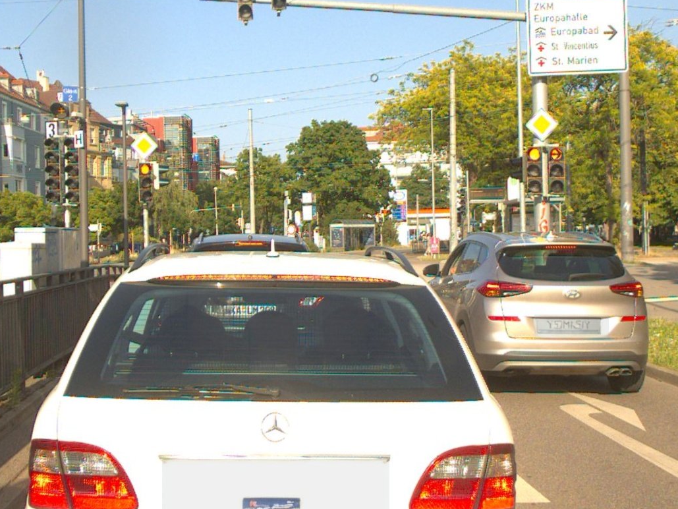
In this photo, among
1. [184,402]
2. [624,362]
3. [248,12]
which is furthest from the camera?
[248,12]

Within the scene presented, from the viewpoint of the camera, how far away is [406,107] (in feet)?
228

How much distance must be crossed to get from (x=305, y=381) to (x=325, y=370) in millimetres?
344

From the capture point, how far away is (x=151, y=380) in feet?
11.0

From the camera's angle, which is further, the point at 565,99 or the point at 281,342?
the point at 565,99

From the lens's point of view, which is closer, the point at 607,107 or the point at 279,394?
the point at 279,394

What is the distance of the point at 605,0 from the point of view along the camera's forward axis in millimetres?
19217

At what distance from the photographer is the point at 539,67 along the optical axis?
758 inches

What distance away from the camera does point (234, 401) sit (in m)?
3.25

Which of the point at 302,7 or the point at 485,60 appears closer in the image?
the point at 302,7

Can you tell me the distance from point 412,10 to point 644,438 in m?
12.0

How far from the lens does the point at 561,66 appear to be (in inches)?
758

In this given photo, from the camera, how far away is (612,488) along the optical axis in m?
6.99

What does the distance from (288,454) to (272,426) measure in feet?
0.32

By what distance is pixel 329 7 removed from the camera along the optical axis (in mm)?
19219

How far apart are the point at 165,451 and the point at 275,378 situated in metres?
0.40

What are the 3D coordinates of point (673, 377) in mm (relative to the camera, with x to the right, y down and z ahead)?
(3763, 1324, 12263)

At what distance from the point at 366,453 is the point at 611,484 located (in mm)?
4186

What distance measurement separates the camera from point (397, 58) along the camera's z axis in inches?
1193

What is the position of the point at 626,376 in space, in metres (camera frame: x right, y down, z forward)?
(2.96, 1.20, 11.17)

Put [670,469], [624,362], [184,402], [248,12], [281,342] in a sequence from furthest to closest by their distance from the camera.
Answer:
[248,12]
[624,362]
[670,469]
[281,342]
[184,402]

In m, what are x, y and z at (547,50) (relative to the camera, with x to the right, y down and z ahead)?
(3.71, -3.48, 19.23)

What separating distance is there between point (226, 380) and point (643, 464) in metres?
5.22
